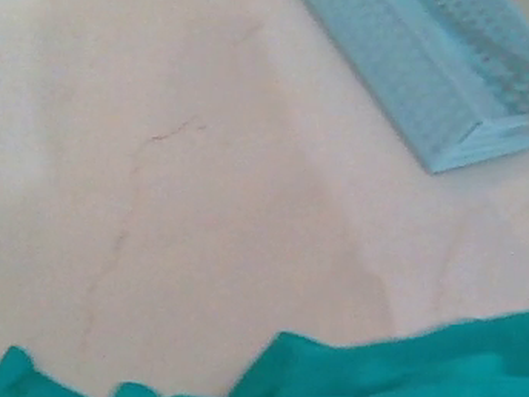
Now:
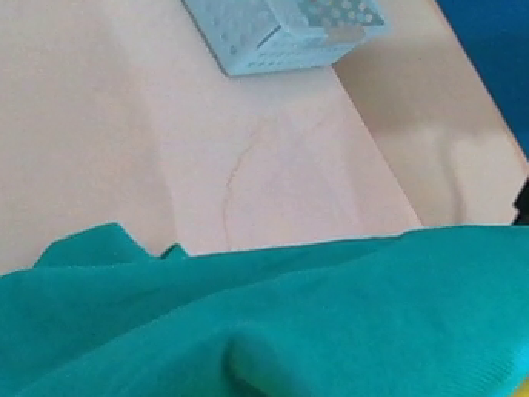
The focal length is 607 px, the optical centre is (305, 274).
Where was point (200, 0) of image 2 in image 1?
[401, 108]
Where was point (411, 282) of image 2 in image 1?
moved
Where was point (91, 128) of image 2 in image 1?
[311, 238]
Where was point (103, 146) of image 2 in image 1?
[322, 253]
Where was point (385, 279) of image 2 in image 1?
moved
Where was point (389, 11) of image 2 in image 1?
out of view
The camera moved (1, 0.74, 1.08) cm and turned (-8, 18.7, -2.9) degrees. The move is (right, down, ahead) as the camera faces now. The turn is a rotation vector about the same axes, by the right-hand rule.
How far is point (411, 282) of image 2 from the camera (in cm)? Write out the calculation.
Match in image 1: it moved, so can't triangulate
Depth ≈ 9.6 cm
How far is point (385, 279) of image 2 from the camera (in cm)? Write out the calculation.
Match in image 1: it moved, so can't triangulate
Depth ≈ 9.7 cm
